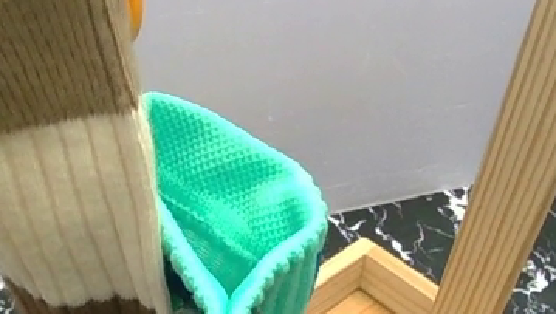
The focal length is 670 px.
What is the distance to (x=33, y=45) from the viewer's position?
11.0 centimetres

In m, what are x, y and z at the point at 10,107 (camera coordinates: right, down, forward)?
(-0.046, -0.009, 0.114)

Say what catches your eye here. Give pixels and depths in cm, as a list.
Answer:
- teal-green sock (239, 215): 16.6 cm
- brown-and-beige banded sock (37, 169): 12.0 cm

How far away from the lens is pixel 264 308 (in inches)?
5.37

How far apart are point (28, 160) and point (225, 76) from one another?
0.466 metres

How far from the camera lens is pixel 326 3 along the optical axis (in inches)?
22.72

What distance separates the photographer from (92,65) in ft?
0.376

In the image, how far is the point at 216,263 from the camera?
164mm

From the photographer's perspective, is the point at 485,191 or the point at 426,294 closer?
the point at 485,191

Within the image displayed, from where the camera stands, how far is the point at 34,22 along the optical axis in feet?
0.354

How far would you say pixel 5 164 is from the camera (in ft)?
0.391

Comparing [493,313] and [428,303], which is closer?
[493,313]

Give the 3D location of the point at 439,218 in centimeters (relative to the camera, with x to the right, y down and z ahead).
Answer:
(16.6, 6.6, 70.7)

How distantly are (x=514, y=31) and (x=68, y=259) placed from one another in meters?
0.605

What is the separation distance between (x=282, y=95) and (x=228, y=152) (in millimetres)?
449

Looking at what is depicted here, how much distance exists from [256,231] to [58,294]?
5.0 cm

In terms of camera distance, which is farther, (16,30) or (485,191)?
(485,191)

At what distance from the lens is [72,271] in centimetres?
13.4
